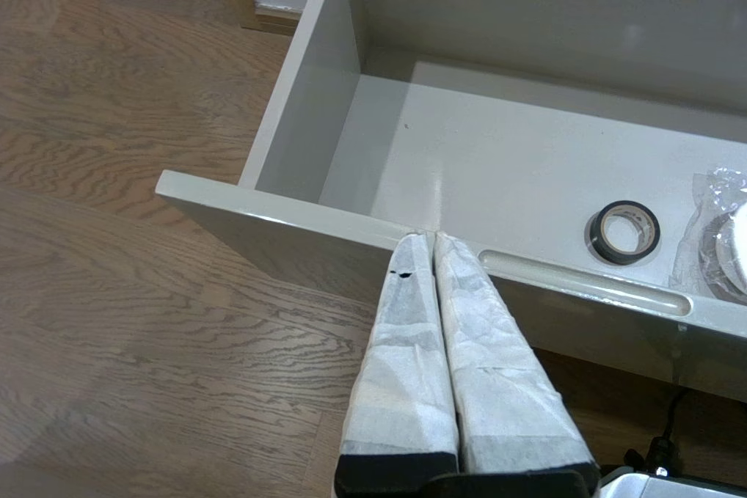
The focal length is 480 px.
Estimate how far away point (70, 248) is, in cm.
99.9
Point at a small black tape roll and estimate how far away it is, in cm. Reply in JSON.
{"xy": [630, 210], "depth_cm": 49.4}
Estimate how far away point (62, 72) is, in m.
1.13
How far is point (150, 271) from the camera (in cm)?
96.4
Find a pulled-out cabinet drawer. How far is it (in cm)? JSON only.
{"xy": [425, 138], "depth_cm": 54.9}
